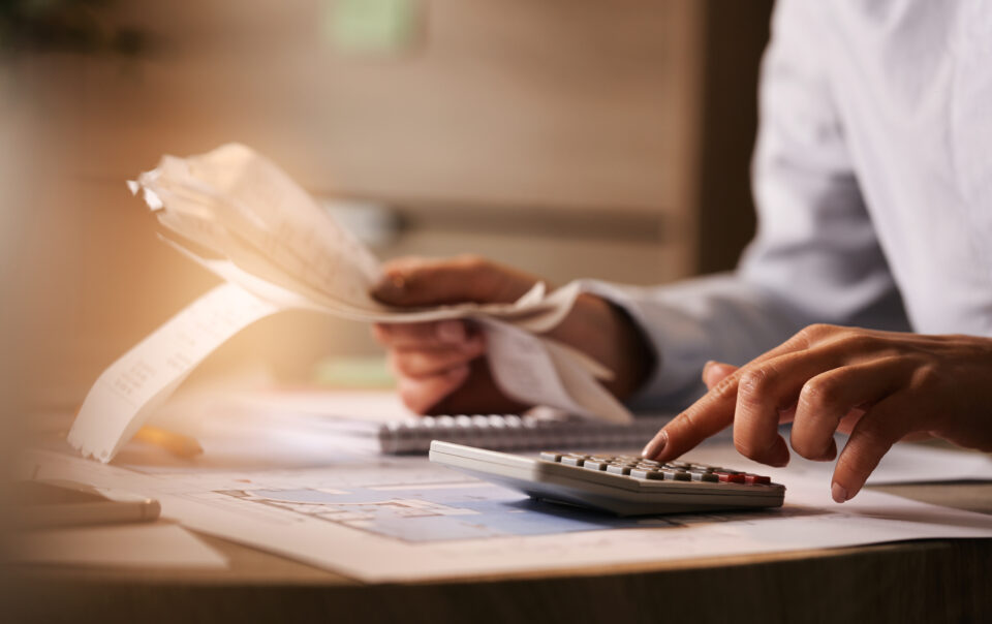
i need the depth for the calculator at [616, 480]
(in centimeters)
The camera is 60.5 centimeters from the calculator at [616, 480].
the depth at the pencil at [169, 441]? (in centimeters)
76.6 centimeters from the camera.
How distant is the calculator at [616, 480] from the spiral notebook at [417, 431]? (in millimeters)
I'd say 228 millimeters.
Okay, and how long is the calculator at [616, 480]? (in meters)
Somewhere around 0.147 meters.
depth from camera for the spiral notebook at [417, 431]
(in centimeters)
Roughly 81.4 centimeters from the viewpoint.
